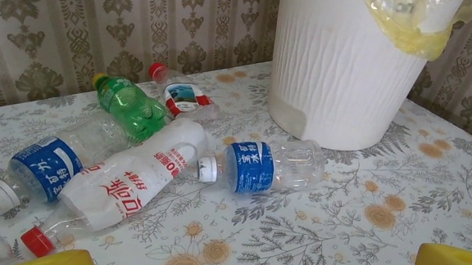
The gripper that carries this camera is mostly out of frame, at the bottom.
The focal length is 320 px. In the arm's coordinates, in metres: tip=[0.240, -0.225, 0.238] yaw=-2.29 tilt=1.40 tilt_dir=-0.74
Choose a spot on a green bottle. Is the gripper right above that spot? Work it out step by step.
Green bottle: pixel (140, 113)
Where the gripper would land: below the picture
Gap right in the picture ≈ -0.133 m
Gap up in the picture ≈ 0.334 m
Picture right, in the arm's axes = (cos(yaw), sin(yaw)) = (cos(-2.29), sin(-2.29)) = (-0.659, -0.752)
Picture up, in the arm's axes = (-sin(yaw), cos(yaw)) = (0.752, -0.659)
Move = gap right · picture right + gap up · picture up = -0.133 · (-0.659, -0.752) + 0.334 · (0.752, -0.659) = (0.339, -0.120) m
Target = tip + move = (0.240, -0.225) + (0.339, -0.120) = (0.579, -0.345) m
Distance to move = √(0.339² + (-0.120)²) = 0.360 m
Lined up (within 0.02 m)? 0.360 ≥ 0.02, so no
